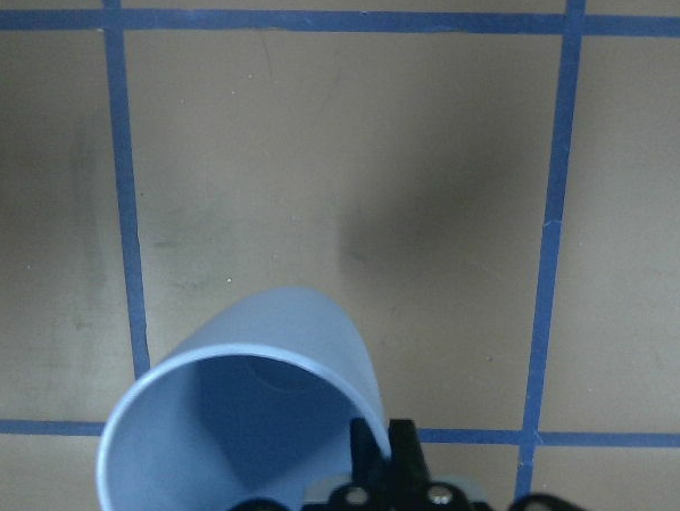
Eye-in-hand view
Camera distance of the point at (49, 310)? roughly 31.2 centimeters
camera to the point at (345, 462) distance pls roughly 18.5 centimeters
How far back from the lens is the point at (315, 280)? roughly 30.5 centimeters
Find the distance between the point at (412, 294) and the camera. roughly 30.5 centimeters
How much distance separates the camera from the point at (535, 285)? roughly 30.2 centimeters
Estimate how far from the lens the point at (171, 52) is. roughly 27.6 centimeters
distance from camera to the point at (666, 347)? roughly 31.0 centimeters
